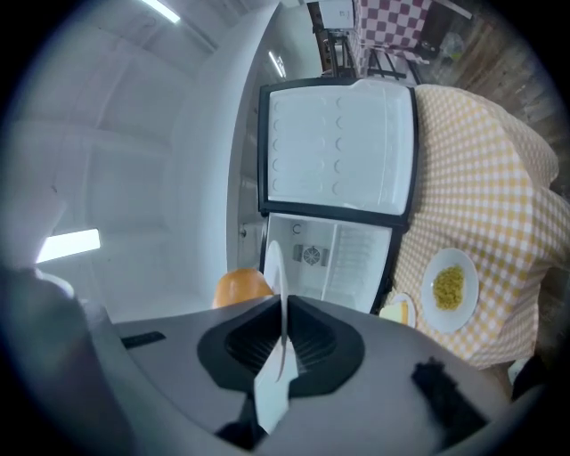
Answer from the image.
i need the depth for pixel (403, 299)

27.2 cm

i need the depth for pixel (235, 287)

11.2 cm

i need the depth for pixel (212, 273)

174.9 cm

i need the depth for pixel (216, 227)

161.8 cm

i need the depth for pixel (289, 270)

69.9 cm

i need the depth for pixel (282, 237)

61.8 cm

